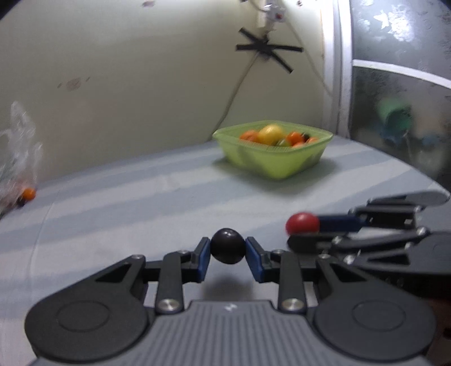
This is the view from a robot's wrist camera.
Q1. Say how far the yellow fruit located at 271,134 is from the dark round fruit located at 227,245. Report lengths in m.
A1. approximately 0.238 metres

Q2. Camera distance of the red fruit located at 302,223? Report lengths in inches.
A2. approximately 6.7 inches

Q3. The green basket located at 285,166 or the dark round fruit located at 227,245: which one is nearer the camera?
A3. the dark round fruit

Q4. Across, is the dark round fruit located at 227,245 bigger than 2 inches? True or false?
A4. false

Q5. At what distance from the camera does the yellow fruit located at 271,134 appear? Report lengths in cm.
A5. approximately 32.4 centimetres

